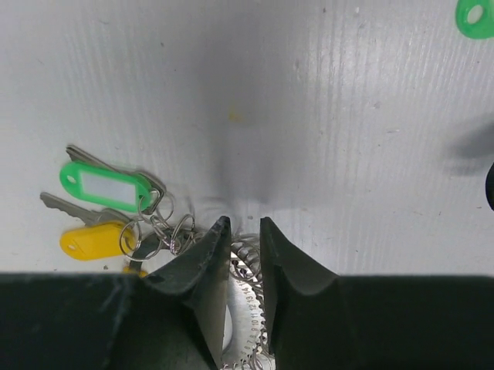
Which side edge of the image does the yellow-tagged key at <95, 242> fail to be nearer to than the green tag at <474, 13>, right or left? Return JSON.
Answer:
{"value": "right"}
If the image were mirrored left to right before planning, on which side, left or right, would the green-tagged key at <98, 185> appear? Return JSON.
Answer:
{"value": "right"}
Suppose the green-tagged key at <98, 185> gets nudged to the left in the picture; would it end up more centred? Return JSON.
Answer:
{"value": "no"}
To put the green tag at <474, 13> dead centre, is aiming the camera a bit more to the right the correct fix? Return JSON.
Answer:
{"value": "yes"}
To keep the yellow-tagged key at <95, 242> in the shot while discarding one half, right or left, which half goes? Return JSON.
Answer:
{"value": "right"}
Were the photo printed and hung upside down on a wall, which of the green-tagged key at <98, 185> or the green tag at <474, 13> would be seen nearer the ceiling? Return JSON.
Answer:
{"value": "the green-tagged key"}
